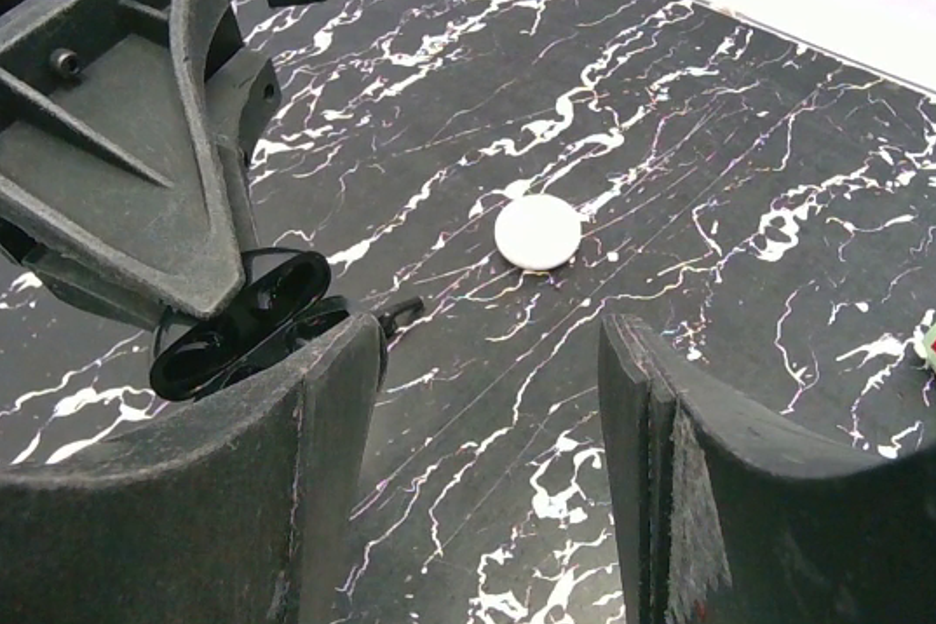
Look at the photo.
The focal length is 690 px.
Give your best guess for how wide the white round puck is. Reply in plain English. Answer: To fit around the white round puck, the fingers should spread 4.9 cm.
